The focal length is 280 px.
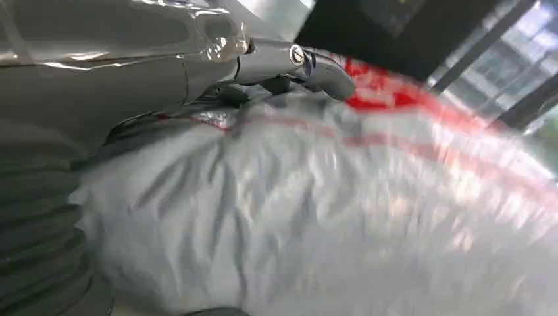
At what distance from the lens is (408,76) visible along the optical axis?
26.9 centimetres
